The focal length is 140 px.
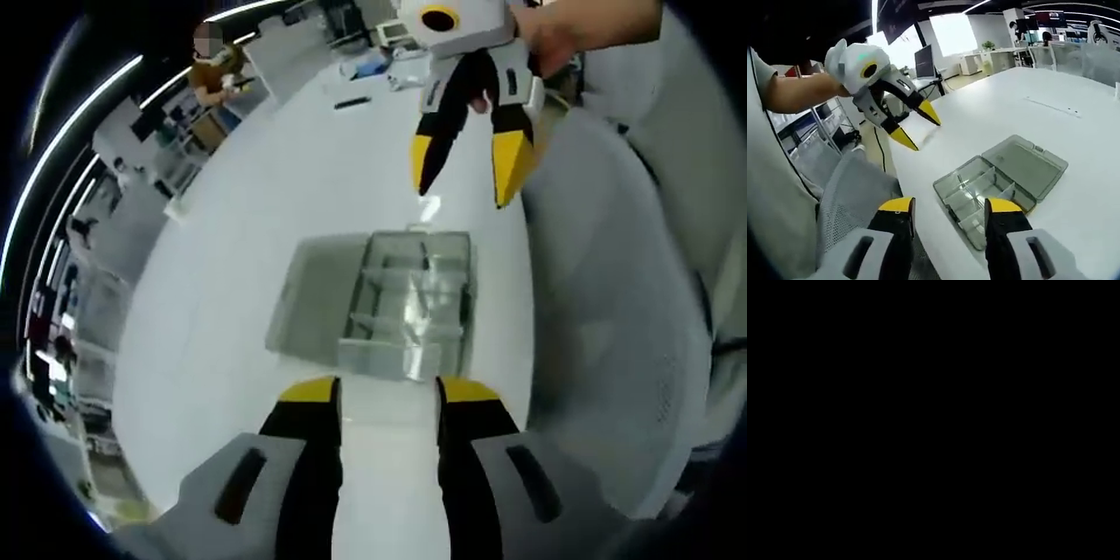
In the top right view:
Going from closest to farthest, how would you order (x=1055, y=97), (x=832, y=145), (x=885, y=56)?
(x=885, y=56), (x=1055, y=97), (x=832, y=145)

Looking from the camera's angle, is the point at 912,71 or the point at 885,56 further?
the point at 912,71

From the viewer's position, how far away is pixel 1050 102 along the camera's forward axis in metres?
0.403

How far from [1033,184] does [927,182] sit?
0.244 meters

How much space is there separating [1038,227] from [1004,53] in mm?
4555

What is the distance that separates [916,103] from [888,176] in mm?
255

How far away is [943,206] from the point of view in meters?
0.270

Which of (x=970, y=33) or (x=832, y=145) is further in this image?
(x=970, y=33)

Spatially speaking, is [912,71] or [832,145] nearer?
[832,145]

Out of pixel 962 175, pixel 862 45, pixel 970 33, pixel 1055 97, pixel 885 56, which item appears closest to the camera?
pixel 862 45

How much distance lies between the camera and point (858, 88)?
16.7 centimetres

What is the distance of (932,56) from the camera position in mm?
774

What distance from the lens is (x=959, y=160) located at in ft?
1.199

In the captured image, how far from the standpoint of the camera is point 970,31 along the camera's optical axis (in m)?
3.784

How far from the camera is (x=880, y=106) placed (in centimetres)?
20.7

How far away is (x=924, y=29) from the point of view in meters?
3.494

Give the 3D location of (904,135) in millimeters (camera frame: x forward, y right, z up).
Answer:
(211, -45, 6)

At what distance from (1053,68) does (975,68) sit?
3.462m

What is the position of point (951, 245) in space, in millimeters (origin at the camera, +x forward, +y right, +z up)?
(195, 27, -185)

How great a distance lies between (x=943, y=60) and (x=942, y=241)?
191.24 inches

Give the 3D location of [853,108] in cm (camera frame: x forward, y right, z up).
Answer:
(378.0, -252.0, 92.2)

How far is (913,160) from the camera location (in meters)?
0.445

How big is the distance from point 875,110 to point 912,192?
0.224m
